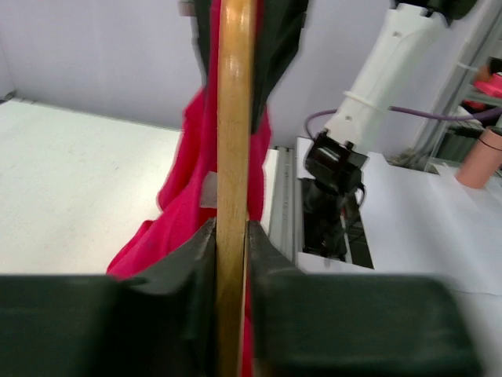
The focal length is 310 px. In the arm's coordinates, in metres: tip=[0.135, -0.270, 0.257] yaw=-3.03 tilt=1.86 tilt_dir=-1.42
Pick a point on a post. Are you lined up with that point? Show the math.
Post: pixel (238, 15)
Going straight down, the gripper lands at: (234, 226)
Error right in the picture ~ -0.010 m
Error up in the picture ~ 0.007 m
Picture right, in the arm's axes = (cos(yaw), sin(yaw)) = (cos(-3.03), sin(-3.03)) = (-0.994, -0.111)
Picture up, in the arm's axes = (-sin(yaw), cos(yaw)) = (0.111, -0.994)
Move = error right * picture right + error up * picture up = -0.010 * (-0.994, -0.111) + 0.007 * (0.111, -0.994) = (0.011, -0.006) m
Goal = tip + move = (0.135, -0.270) + (0.011, -0.006) = (0.146, -0.276) m
Distance to move = sqrt(0.011**2 + (-0.006)**2) = 0.013 m
Lined up (within 0.02 m)? 0.013 < 0.02, so yes
